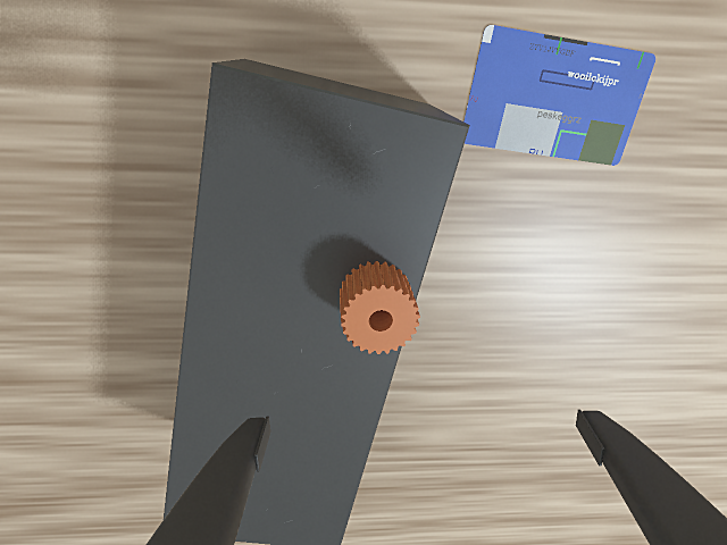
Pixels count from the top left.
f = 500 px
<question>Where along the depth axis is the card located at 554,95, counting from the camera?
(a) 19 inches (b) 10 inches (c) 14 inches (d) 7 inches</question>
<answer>b</answer>
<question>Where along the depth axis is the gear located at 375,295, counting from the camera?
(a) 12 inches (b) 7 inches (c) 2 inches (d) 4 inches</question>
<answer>b</answer>
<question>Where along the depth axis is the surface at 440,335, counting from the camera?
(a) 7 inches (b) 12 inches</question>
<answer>b</answer>
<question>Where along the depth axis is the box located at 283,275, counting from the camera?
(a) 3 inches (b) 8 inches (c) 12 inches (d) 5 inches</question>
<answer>b</answer>
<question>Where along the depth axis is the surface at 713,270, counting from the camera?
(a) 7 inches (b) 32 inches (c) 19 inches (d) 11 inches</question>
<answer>d</answer>
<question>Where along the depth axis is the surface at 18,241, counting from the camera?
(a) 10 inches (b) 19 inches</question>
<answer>a</answer>
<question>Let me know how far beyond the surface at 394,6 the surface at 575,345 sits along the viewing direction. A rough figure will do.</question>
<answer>3 inches.</answer>
